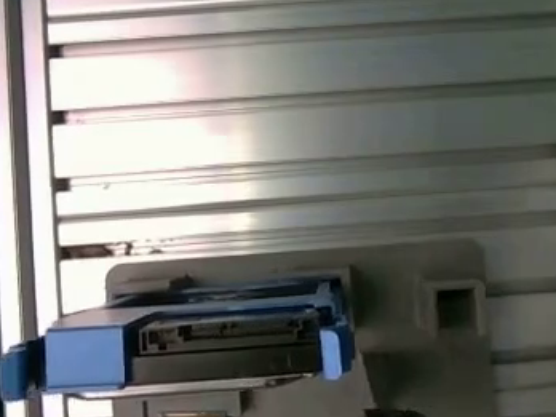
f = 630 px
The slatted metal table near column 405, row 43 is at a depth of 37.1 centimeters.
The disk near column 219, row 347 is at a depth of 22.0 centimeters.
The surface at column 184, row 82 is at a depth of 38.3 centimeters.
